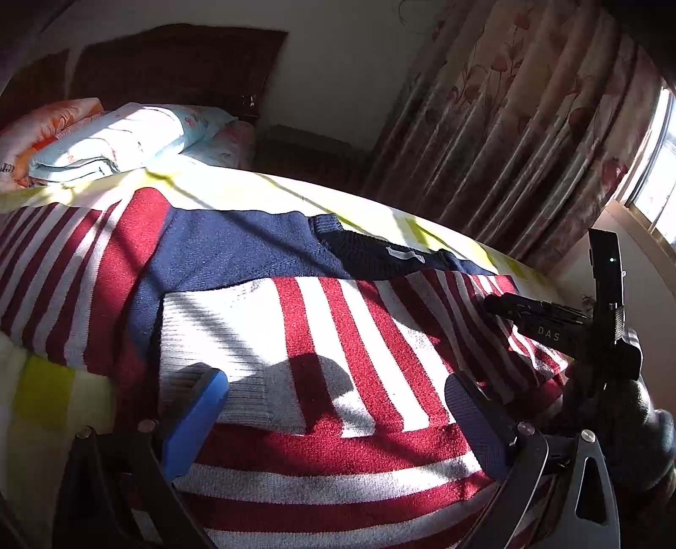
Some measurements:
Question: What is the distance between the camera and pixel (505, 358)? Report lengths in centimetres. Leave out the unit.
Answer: 17.2

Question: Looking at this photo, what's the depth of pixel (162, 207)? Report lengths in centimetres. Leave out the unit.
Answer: 16.1

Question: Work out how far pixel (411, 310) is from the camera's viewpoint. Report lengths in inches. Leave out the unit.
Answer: 6.8

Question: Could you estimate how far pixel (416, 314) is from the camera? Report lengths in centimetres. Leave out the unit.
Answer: 17.2

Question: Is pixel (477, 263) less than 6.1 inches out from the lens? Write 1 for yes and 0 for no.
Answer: 0

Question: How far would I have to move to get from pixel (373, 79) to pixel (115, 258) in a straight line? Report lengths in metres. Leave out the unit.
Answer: 1.517

